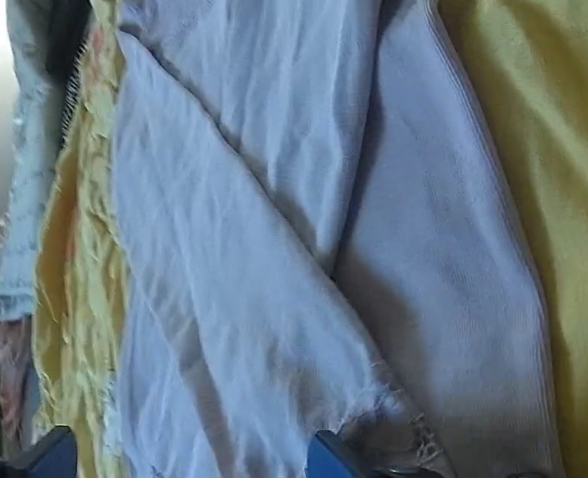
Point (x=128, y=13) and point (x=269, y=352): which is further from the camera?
point (x=128, y=13)
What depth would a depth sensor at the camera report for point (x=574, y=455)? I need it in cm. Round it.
about 10 cm
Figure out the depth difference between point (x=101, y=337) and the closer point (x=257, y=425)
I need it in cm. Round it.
about 22 cm
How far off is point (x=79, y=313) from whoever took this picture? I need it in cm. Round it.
about 49 cm
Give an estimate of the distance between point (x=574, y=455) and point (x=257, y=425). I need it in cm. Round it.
about 13 cm
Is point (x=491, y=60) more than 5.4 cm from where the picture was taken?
yes
